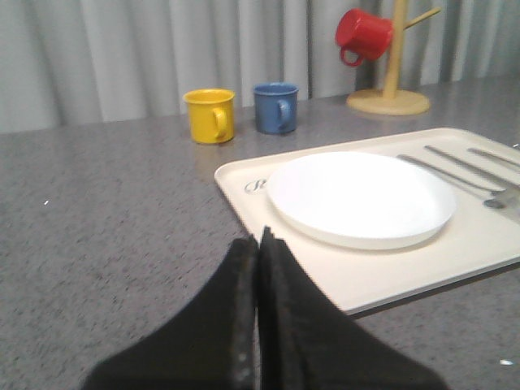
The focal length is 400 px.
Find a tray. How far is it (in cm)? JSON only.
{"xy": [479, 241], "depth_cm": 36.1}
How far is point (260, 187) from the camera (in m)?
0.467
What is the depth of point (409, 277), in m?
0.319
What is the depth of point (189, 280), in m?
0.323
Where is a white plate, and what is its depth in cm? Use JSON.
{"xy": [354, 199], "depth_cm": 43.2}
